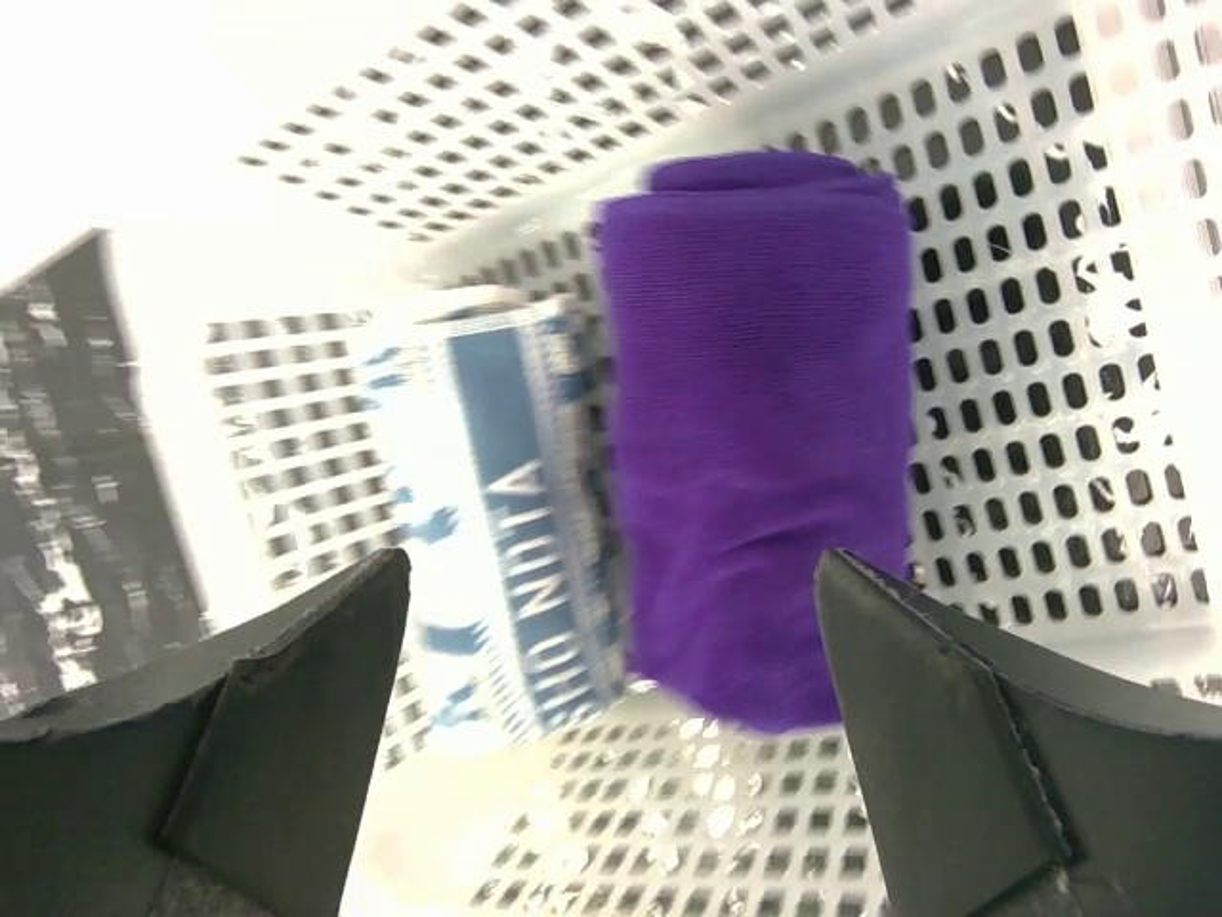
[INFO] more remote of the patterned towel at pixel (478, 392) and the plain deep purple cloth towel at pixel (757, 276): patterned towel
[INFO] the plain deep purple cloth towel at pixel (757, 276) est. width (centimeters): 7.7
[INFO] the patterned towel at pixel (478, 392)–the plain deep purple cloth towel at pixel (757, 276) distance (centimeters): 9.9
